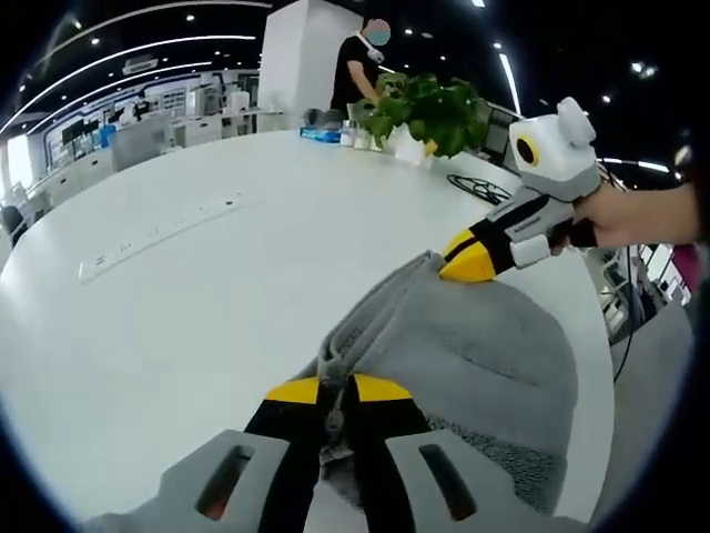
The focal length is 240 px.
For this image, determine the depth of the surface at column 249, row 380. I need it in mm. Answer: 126
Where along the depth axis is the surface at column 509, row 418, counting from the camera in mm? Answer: 99
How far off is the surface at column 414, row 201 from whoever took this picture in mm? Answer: 378
